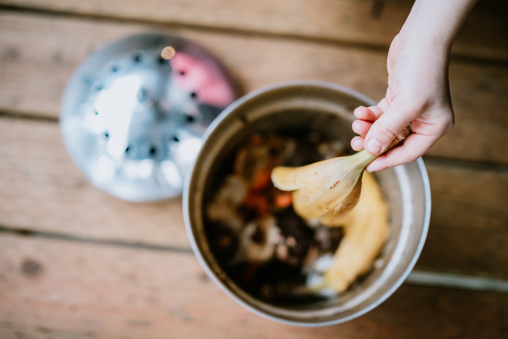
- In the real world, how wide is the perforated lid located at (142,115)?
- roughly 17.3 cm
